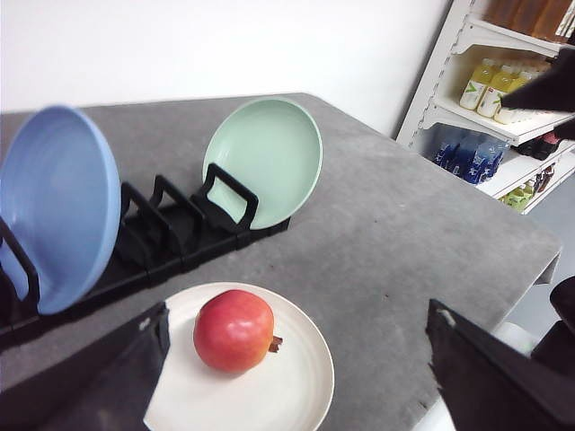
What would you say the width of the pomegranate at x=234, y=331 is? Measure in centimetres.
7.7 cm

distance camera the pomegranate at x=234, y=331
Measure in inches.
15.0 in

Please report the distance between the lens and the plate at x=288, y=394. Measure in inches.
16.5 in

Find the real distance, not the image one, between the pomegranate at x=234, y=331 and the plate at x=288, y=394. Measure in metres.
0.099 m

